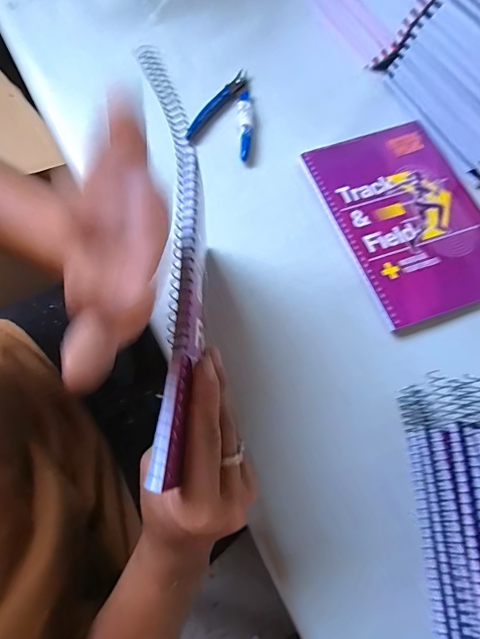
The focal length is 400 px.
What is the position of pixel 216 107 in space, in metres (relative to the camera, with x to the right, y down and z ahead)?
(-0.031, -0.244, 0.422)

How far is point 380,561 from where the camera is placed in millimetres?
347

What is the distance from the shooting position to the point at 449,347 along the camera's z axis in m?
0.403

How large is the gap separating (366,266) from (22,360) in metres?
0.371

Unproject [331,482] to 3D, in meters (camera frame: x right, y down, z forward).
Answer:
(0.064, 0.123, 0.354)

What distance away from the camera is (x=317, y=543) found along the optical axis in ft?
1.120

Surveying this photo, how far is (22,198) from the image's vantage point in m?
0.242

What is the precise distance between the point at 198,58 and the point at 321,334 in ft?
1.159

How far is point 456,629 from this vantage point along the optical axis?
1.088 feet

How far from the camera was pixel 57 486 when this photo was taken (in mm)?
326

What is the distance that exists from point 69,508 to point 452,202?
0.463 m

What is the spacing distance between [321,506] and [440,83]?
0.431m

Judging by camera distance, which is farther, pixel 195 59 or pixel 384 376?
pixel 195 59

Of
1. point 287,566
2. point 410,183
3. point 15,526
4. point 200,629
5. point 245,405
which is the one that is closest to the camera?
point 15,526

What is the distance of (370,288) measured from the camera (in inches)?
15.76

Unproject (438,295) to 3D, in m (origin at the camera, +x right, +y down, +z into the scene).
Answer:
(0.171, -0.029, 0.407)

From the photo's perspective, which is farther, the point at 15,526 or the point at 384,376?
the point at 384,376

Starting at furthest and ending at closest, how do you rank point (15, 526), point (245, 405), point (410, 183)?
point (410, 183), point (245, 405), point (15, 526)

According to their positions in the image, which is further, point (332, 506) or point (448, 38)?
point (448, 38)

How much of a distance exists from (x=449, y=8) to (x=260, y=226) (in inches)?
10.88

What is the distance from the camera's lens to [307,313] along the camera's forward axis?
384 mm

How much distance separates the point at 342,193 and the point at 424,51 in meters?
0.179

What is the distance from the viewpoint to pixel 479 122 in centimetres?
43.1
